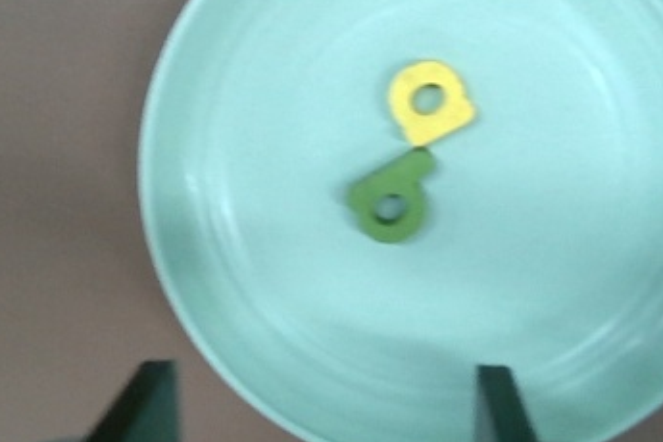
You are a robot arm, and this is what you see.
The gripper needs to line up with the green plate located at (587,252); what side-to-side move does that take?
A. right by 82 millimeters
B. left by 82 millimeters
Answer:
A
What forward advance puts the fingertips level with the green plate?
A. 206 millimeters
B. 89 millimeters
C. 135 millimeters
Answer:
B
